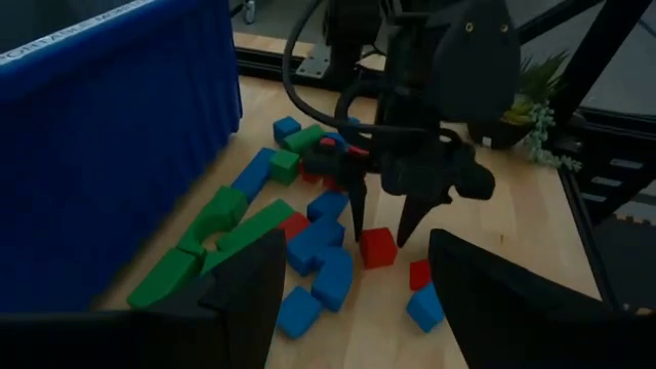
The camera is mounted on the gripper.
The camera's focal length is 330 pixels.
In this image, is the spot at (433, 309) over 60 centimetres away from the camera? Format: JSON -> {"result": false}
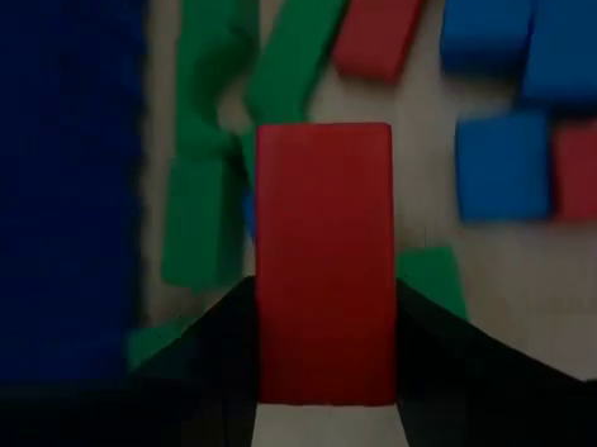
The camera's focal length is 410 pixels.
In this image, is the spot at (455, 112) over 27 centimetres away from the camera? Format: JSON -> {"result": false}
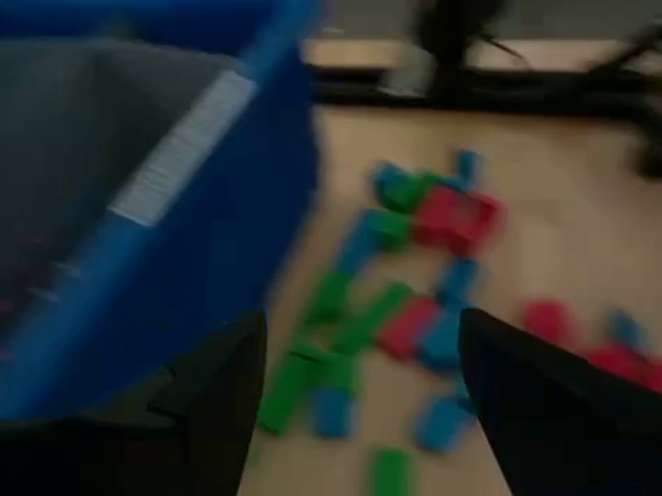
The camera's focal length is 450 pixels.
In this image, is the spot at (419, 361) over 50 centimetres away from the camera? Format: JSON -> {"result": false}
